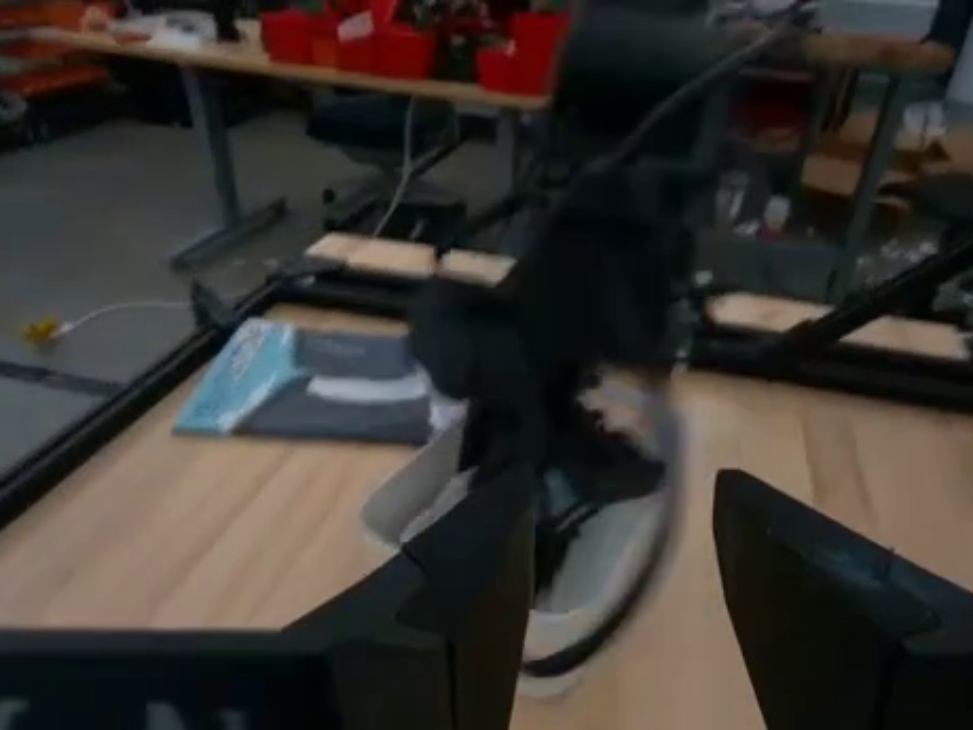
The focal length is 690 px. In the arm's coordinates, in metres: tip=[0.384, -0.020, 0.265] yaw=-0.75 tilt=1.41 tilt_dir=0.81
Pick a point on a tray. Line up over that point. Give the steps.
Tray: pixel (411, 487)
Spot straight below the gripper: below the image
Offset right in the image ≈ -0.088 m
Offset up in the image ≈ 0.231 m
Image right, in the arm's axes = (cos(yaw), sin(yaw)) = (cos(-0.75), sin(-0.75)) = (0.732, -0.682)
Image up, in the arm's axes = (-sin(yaw), cos(yaw)) = (0.682, 0.732)
Move = offset right * image right + offset up * image up = -0.088 * (0.732, -0.682) + 0.231 * (0.682, 0.732) = (0.093, 0.229) m
Target = tip + move = (0.384, -0.020) + (0.093, 0.229) = (0.477, 0.209) m
Length of the move = sqrt(0.093^2 + 0.229^2) = 0.247 m
Lined up to begin with (within 0.02 m)? 0.247 >= 0.02, so no
